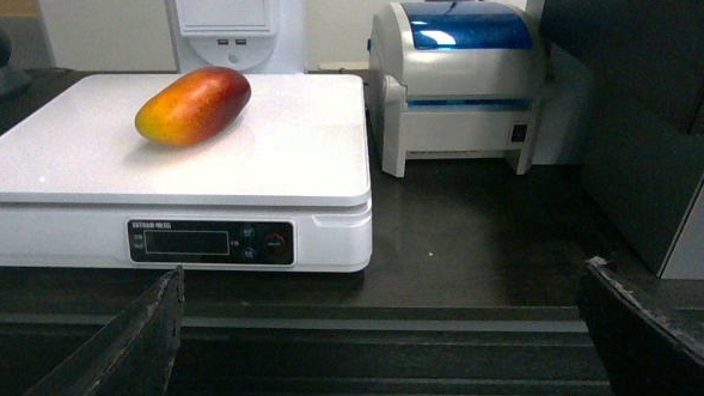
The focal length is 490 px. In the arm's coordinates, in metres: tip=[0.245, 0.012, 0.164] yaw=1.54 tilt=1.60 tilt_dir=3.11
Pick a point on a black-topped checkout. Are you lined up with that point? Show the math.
Black-topped checkout: pixel (450, 345)
Spot straight below the gripper: below the picture
Gap right in the picture ≈ 0.088 m
Gap up in the picture ≈ 0.211 m
Picture right, in the arm's axes = (cos(yaw), sin(yaw)) = (cos(1.54), sin(1.54)) = (0.031, 1.000)
Picture up, in the arm's axes = (-sin(yaw), cos(yaw)) = (-1.000, 0.031)
Move = gap right · picture right + gap up · picture up = 0.088 · (0.031, 1.000) + 0.211 · (-1.000, 0.031) = (-0.208, 0.095) m
New position = tip + move = (0.245, 0.012) + (-0.208, 0.095) = (0.037, 0.107) m
Length of the move = √((-0.208)² + 0.095²) = 0.229 m
Lined up (within 0.02 m)? 0.229 ≥ 0.02, so no
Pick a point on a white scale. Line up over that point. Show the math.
White scale: pixel (12, 207)
Spot straight below the gripper: below the picture
Gap right in the picture ≈ -0.269 m
Gap up in the picture ≈ 0.244 m
Picture right, in the arm's axes = (cos(yaw), sin(yaw)) = (cos(1.54), sin(1.54)) = (0.031, 1.000)
Picture up, in the arm's axes = (-sin(yaw), cos(yaw)) = (-1.000, 0.031)
Move = gap right · picture right + gap up · picture up = -0.269 · (0.031, 1.000) + 0.244 · (-1.000, 0.031) = (-0.252, -0.261) m
New position = tip + move = (0.245, 0.012) + (-0.252, -0.261) = (-0.007, -0.249) m
Length of the move = √((-0.252)² + (-0.261)²) = 0.363 m
Already lined up (within 0.02 m)? 0.363 ≥ 0.02, so no
